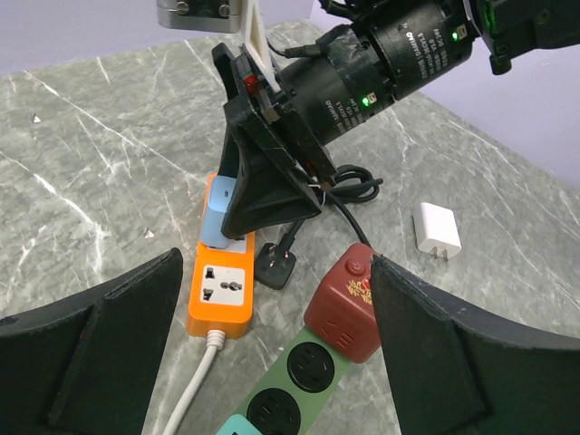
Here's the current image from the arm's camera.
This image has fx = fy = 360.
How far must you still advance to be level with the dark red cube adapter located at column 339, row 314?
2.2 cm
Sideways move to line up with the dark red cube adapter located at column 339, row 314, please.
4.0 cm to the right
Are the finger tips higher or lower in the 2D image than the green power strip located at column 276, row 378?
Higher
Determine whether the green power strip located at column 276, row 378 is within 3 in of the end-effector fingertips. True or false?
False
